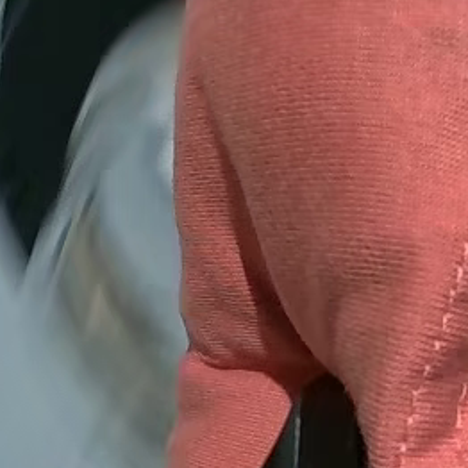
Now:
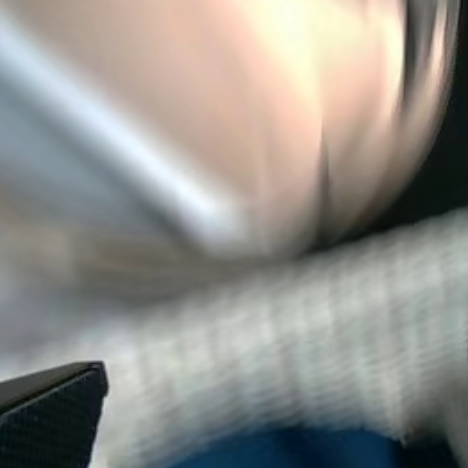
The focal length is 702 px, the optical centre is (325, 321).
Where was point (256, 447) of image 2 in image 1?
out of view
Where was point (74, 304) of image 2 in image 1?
out of view
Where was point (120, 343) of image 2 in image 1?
out of view
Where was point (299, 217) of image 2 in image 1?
out of view
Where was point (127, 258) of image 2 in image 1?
out of view
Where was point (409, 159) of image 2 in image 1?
out of view
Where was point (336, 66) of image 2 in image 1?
out of view
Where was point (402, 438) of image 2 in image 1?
out of view
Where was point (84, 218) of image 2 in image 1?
out of view
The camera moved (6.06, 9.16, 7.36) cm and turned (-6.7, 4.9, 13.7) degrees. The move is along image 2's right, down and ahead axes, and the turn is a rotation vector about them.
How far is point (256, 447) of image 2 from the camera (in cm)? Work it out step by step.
Same point in image 1: out of view, so can't triangulate
Estimated depth ≈ 23.1 cm
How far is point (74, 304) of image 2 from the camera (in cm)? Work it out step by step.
Same point in image 1: out of view, so can't triangulate
Estimated depth ≈ 30.6 cm
